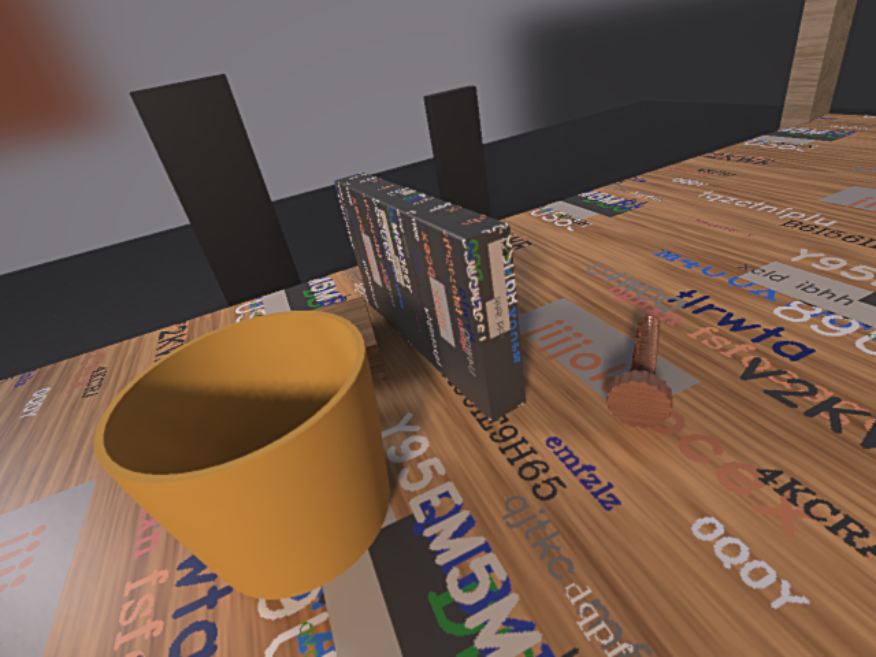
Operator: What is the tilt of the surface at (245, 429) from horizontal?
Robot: 83°
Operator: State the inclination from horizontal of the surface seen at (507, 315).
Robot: 90°
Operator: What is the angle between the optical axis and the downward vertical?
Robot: 59°
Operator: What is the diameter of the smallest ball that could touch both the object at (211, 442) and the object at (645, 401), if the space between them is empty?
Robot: 108 mm
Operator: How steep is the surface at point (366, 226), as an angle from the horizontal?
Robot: 90°
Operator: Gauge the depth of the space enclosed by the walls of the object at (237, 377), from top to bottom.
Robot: 74 mm
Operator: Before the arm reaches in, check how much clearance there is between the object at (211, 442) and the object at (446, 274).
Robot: 52 mm
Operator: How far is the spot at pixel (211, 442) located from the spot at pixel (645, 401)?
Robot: 203 mm
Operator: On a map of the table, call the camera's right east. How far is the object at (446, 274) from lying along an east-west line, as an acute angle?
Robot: 61°
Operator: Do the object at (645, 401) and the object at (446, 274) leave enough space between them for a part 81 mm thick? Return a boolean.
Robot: false
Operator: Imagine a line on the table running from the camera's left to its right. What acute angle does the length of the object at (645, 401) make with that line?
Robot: 65°
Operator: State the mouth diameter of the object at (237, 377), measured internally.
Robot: 92 mm
